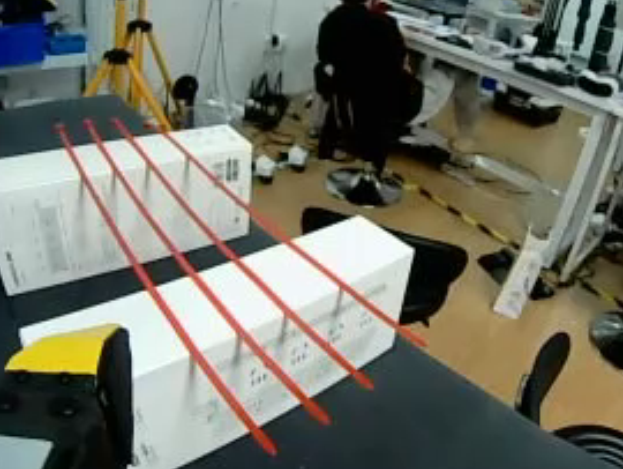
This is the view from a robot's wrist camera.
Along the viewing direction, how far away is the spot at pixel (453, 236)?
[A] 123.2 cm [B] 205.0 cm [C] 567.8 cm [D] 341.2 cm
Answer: [B] 205.0 cm
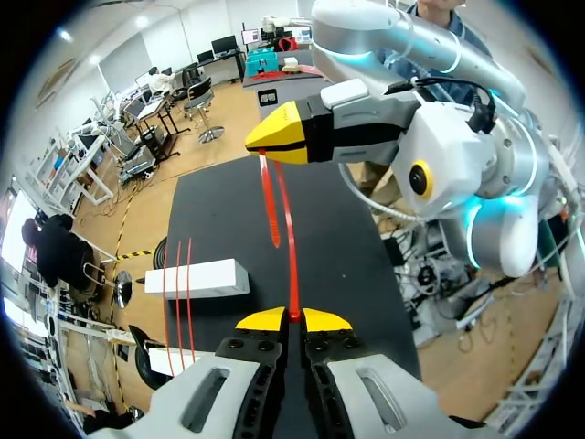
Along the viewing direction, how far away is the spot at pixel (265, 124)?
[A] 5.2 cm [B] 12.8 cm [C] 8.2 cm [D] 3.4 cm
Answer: [B] 12.8 cm
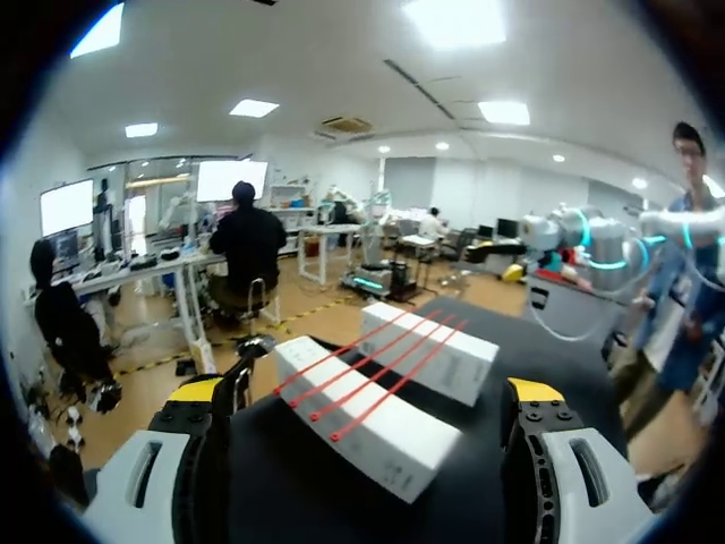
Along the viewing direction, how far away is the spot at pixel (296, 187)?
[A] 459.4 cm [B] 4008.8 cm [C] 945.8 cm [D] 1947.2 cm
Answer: [A] 459.4 cm
